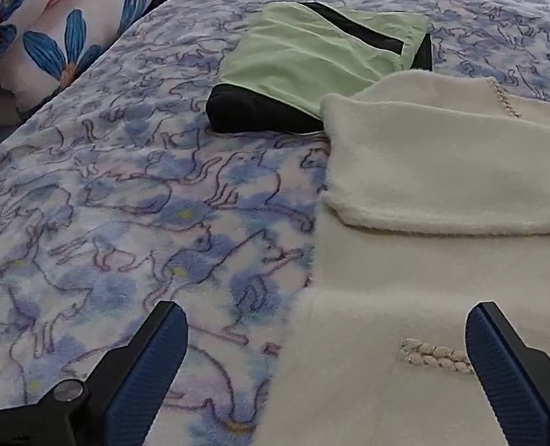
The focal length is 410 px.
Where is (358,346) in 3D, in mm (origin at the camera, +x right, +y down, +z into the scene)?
(51, 78, 248)

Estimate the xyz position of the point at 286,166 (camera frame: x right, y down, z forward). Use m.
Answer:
(0.011, -0.059, 0.437)

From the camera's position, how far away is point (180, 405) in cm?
24.9

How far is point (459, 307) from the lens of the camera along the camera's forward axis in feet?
0.869

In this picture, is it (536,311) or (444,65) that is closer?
(536,311)

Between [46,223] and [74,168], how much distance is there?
0.323 feet

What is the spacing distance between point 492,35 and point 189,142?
1.843ft

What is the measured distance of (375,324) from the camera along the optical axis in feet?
0.847

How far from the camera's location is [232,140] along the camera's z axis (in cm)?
48.8

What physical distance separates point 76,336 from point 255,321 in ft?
0.468

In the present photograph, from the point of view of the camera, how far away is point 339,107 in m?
0.444

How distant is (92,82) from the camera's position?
25.64 inches

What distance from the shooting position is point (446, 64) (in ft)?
1.837

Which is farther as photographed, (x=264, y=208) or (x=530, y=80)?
(x=530, y=80)

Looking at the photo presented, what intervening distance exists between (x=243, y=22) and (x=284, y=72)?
296mm

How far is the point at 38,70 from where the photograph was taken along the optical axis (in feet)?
1.929

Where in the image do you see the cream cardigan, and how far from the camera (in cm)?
(526, 264), 29.3 cm

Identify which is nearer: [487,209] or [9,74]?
[487,209]
